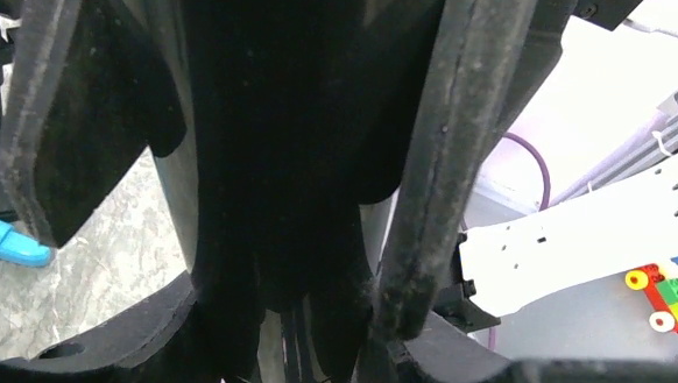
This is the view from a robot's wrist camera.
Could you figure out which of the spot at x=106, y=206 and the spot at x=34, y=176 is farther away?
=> The spot at x=106, y=206.
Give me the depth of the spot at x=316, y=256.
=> It's about 78 millimetres away.
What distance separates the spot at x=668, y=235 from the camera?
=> The spot at x=668, y=235 sits about 330 millimetres away.
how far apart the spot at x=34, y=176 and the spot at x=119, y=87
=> About 16 millimetres apart.
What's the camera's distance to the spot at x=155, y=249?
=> Roughly 477 millimetres from the viewpoint.
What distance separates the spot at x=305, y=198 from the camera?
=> Looks like 68 millimetres.
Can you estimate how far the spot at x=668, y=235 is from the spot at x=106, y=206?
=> roughly 464 millimetres
